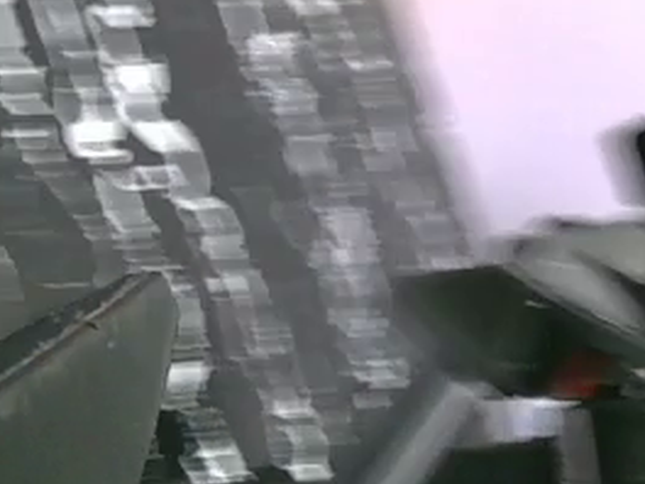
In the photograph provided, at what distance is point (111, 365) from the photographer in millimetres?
131

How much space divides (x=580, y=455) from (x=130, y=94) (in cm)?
29.9

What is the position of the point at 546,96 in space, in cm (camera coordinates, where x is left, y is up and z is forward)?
(-19.5, 12.7, 81.1)

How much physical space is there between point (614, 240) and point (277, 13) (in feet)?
0.98

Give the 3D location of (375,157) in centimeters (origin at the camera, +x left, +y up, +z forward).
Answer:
(-3.8, 5.9, 66.0)

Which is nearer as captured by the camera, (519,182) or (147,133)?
(147,133)

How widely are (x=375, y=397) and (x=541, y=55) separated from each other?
38.9cm

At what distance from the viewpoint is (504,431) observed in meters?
0.68

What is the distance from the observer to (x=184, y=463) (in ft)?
1.26

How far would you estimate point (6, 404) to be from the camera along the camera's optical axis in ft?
0.34

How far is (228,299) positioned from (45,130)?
119 mm

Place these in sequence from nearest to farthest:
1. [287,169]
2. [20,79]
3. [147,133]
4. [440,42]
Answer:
[20,79] < [147,133] < [287,169] < [440,42]

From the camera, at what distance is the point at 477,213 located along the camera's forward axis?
33.08 inches

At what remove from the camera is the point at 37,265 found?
13.60 inches

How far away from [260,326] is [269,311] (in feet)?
0.04

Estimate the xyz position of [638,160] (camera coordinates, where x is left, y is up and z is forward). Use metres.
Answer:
(-0.167, 0.043, 0.484)

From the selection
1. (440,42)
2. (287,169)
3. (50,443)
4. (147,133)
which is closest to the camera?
(50,443)

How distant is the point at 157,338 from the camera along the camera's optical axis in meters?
0.15

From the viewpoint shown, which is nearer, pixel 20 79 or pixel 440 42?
pixel 20 79

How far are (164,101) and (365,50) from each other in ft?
0.96

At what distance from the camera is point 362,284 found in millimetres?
582

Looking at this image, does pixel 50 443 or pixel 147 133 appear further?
pixel 147 133

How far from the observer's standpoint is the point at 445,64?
83.5 cm
